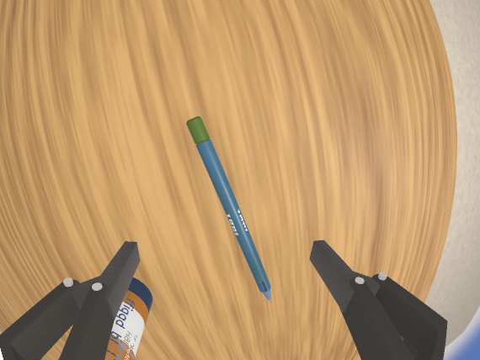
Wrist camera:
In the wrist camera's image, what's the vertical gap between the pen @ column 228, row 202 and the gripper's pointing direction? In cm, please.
up by 2.5 centimeters
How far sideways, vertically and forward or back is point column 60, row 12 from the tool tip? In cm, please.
left by 11.8 centimeters; up by 16.2 centimeters; forward by 3.1 centimeters
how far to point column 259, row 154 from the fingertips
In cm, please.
roughly 6.0 centimeters
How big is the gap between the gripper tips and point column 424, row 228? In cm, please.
roughly 19.0 centimeters
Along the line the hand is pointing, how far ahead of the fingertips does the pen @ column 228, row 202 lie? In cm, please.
roughly 1.5 centimeters
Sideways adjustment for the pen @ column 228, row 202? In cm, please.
right by 0.1 centimeters
